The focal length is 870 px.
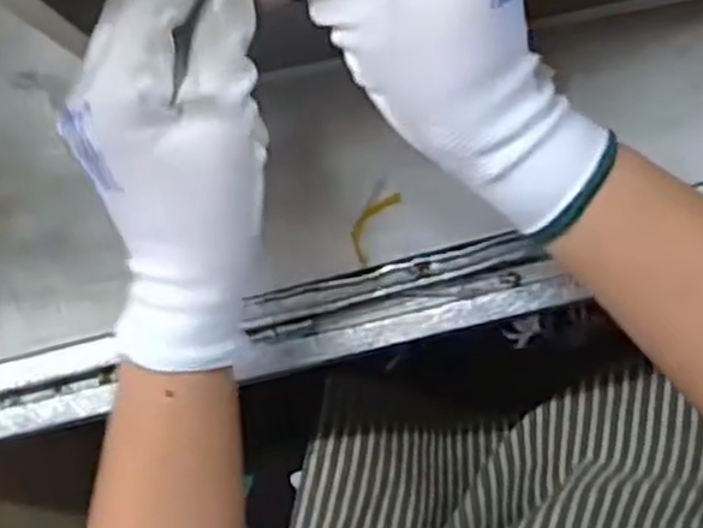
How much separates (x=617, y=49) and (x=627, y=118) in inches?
1.33

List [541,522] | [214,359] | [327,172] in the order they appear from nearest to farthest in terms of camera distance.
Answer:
[214,359]
[327,172]
[541,522]

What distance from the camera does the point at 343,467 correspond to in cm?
59.4

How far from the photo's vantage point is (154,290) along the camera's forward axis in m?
0.348

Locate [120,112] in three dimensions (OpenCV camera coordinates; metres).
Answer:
(-0.080, -0.052, 0.308)

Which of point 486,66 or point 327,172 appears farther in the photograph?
point 327,172

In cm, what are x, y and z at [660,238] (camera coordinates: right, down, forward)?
(11.3, -0.9, 31.7)

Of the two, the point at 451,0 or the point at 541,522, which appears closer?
the point at 451,0

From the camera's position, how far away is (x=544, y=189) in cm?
32.3

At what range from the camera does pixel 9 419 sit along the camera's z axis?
46.2 centimetres

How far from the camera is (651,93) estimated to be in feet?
1.400

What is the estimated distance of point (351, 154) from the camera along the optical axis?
0.445 m

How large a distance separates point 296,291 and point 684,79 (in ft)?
0.707

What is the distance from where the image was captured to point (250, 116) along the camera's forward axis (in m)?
0.326

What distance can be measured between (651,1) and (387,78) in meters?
0.180

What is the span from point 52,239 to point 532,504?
1.138 feet

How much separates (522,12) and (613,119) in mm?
137

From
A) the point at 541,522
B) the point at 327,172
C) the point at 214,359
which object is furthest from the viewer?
the point at 541,522

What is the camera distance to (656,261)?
12.53 inches

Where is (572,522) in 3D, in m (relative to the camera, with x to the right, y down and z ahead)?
(0.144, 0.168, 0.551)

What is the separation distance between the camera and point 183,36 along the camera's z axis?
0.327m

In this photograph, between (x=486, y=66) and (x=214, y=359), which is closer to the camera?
(x=486, y=66)

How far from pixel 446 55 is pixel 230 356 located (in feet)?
0.474
